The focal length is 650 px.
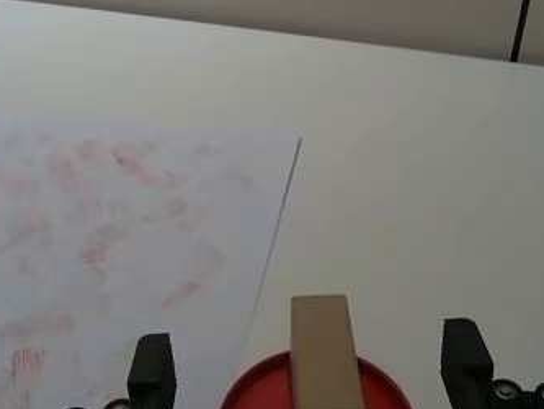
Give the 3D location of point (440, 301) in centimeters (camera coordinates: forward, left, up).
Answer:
(26.1, -6.8, -3.9)

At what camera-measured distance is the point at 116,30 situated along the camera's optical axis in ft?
1.499

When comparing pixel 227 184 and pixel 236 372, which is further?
pixel 227 184

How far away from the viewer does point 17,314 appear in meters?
0.257

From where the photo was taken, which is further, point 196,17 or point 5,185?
point 196,17

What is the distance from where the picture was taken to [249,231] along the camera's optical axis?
0.971ft

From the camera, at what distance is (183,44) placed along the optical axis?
0.437 meters

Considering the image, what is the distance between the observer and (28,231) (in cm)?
29.5

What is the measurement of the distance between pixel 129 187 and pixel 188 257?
6.0 centimetres

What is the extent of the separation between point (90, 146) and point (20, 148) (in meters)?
0.038

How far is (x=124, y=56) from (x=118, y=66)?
13 mm

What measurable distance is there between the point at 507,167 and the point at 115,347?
0.212m

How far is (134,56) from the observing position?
1.399ft

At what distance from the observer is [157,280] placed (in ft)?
0.894

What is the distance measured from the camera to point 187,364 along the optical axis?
0.240m

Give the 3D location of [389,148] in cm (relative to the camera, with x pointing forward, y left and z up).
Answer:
(34.4, -6.3, 3.0)

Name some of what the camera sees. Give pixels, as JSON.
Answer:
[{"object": "stamp", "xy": [325, 382]}]
